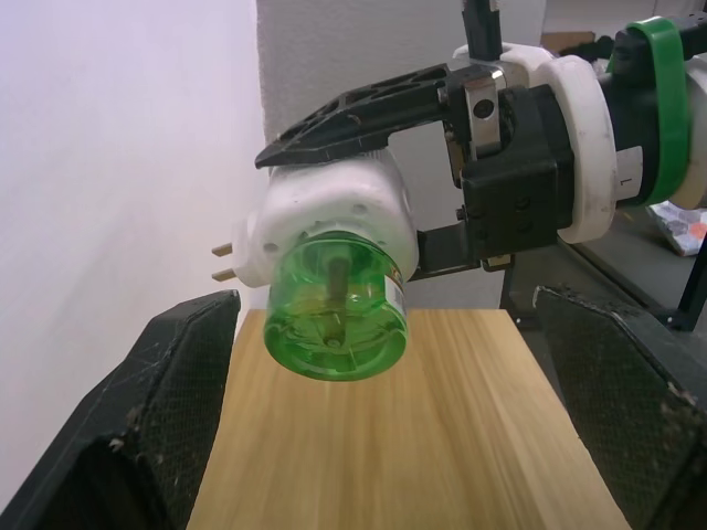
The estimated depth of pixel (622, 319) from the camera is 0.074 m.
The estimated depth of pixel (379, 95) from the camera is 0.144 m.
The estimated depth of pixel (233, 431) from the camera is 0.325 m.
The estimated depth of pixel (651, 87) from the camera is 0.128 m.
